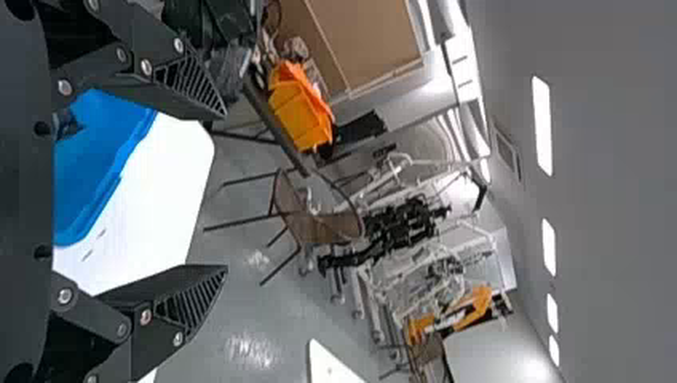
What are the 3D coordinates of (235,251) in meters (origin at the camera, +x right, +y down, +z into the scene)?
(-0.686, 0.390, 2.203)

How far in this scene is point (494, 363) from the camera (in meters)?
7.020

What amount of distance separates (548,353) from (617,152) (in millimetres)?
5621

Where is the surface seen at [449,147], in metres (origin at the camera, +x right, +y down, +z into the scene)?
(1.664, -0.668, 5.433)

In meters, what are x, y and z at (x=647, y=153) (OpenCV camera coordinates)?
(2.280, -0.271, 2.575)

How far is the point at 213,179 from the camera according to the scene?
7.424 ft

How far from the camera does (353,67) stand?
372.7cm

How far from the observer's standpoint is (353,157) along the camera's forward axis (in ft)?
17.274

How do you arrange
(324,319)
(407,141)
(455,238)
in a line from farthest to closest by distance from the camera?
(455,238), (407,141), (324,319)

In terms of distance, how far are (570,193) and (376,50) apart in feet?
8.973

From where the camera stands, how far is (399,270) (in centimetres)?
525.5

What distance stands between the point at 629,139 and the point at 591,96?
0.476 meters

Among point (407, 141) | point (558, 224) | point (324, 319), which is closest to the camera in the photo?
point (324, 319)

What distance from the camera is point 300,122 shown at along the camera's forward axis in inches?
57.97

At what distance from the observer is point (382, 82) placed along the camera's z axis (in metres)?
3.936

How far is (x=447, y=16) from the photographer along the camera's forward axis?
13.680 feet

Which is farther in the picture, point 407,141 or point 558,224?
point 407,141

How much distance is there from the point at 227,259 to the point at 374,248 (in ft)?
5.279

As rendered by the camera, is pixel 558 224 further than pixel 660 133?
Yes

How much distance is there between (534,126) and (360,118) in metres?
2.633

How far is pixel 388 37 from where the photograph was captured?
142.16 inches

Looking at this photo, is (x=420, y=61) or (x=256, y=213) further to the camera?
(x=420, y=61)

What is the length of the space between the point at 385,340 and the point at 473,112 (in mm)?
3585
